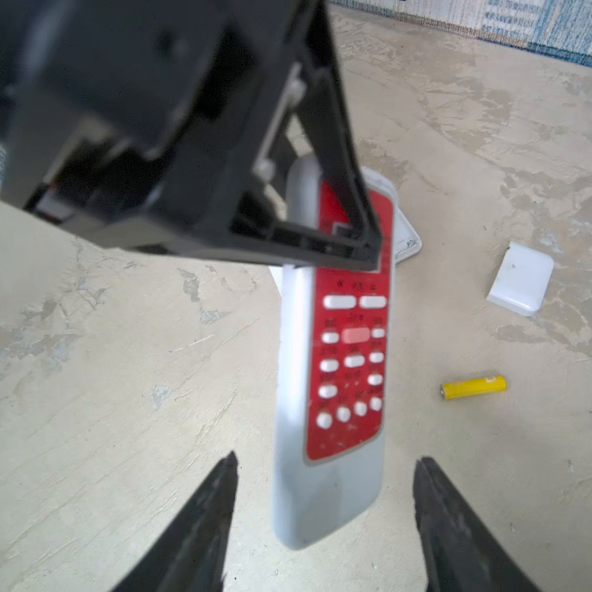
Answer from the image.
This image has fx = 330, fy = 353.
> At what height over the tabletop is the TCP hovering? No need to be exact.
15 centimeters
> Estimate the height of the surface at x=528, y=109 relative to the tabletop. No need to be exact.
0 centimeters
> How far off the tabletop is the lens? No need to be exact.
25 centimeters
